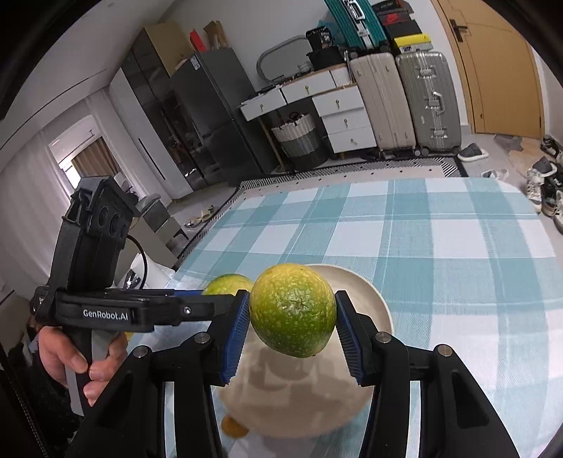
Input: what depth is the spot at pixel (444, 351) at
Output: Roughly 0.060 m
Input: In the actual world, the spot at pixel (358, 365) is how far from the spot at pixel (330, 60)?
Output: Roughly 1.723 m
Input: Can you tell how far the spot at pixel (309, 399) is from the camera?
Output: Roughly 0.166 m
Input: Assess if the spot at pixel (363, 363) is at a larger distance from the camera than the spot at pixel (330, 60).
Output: Nope
